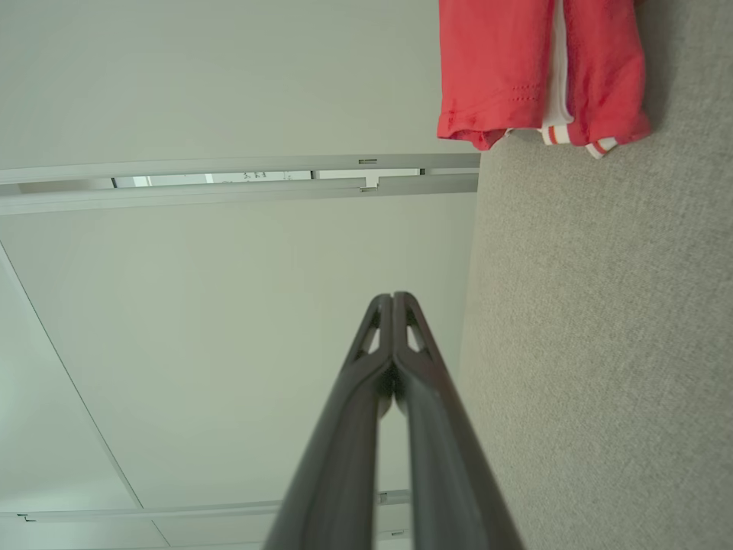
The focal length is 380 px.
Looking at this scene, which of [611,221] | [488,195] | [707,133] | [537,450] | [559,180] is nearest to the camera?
[707,133]

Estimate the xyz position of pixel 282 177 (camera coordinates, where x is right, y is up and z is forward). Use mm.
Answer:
(-162, 186, 721)

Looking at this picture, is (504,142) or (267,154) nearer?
(504,142)

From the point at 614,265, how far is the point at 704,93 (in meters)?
0.08

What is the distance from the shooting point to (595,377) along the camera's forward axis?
0.668 ft

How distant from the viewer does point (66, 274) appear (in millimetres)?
770

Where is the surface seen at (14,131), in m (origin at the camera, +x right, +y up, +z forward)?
(-0.633, 0.257, 0.662)

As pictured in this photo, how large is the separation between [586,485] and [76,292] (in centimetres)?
93.9

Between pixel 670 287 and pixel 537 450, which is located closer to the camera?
pixel 670 287

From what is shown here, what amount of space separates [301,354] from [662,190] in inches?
32.69

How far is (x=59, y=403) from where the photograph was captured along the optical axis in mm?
913

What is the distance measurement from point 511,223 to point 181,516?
1.34 meters

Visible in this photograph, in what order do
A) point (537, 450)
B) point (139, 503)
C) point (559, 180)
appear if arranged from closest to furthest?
point (559, 180)
point (537, 450)
point (139, 503)

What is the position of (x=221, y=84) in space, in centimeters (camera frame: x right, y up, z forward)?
(-25.1, 32.9, 64.7)

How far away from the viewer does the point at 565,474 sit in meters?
0.24

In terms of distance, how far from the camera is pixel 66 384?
2.921ft

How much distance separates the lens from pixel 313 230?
2.512ft

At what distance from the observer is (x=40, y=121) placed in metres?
0.66

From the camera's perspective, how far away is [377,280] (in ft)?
2.72

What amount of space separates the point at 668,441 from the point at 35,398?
1216 millimetres

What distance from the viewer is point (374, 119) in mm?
695

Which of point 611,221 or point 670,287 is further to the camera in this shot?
point 611,221

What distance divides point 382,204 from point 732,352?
2.157 ft
